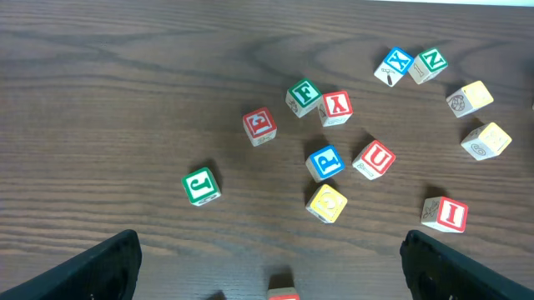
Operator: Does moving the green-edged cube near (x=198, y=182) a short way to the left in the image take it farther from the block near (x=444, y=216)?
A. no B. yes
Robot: B. yes
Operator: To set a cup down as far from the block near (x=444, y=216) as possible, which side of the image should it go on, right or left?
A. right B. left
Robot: B. left
